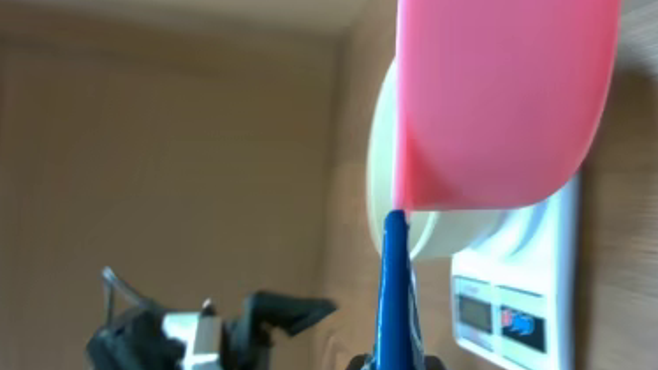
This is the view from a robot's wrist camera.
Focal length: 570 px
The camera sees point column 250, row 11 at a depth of one thousand ninety-three millimetres.
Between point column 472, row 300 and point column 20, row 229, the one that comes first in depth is point column 472, row 300.
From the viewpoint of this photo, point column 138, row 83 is one thousand one hundred forty-one millimetres away.
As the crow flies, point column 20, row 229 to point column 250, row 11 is five hundred seventy-five millimetres.
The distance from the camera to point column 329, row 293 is one thousand seventy-five millimetres.
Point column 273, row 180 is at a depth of one thousand one hundred seventy-three millimetres.
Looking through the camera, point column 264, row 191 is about one thousand one hundred sixty-nine millimetres away.
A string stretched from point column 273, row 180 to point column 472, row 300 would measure seven hundred fifty-two millimetres.
